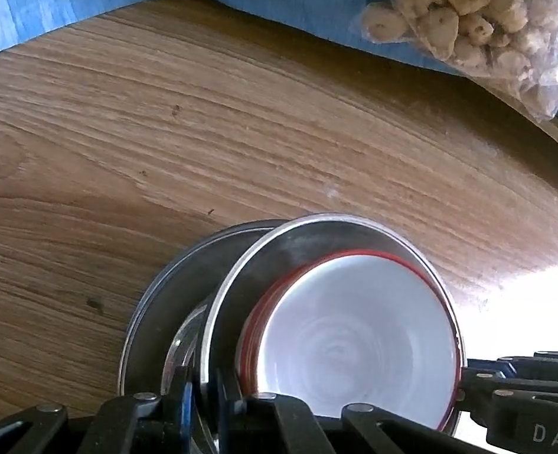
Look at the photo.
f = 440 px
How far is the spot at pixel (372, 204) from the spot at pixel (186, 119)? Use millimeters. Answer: ~134 millimetres.
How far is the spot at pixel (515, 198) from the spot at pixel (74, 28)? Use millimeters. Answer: ~389 millimetres.
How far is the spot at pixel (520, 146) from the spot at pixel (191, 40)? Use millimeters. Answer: ~330 millimetres.
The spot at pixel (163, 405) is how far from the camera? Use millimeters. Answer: ~106 millimetres.
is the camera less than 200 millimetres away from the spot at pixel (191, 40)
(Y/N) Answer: N.
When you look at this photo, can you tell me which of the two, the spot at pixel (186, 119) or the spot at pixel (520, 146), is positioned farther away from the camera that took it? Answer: The spot at pixel (520, 146).
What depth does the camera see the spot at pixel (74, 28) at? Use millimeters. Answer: ~267 millimetres.
